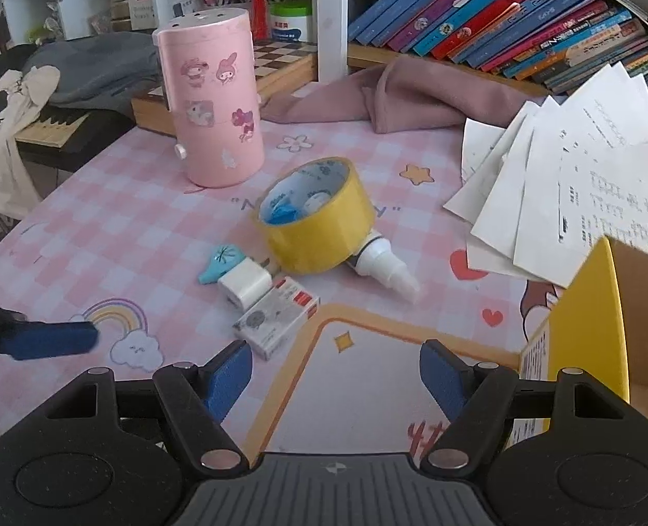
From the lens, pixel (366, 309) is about 27.6 cm away.
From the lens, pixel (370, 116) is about 44.8 cm away.
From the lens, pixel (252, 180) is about 38.0 cm away.
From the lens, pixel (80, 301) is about 27.8 cm away.
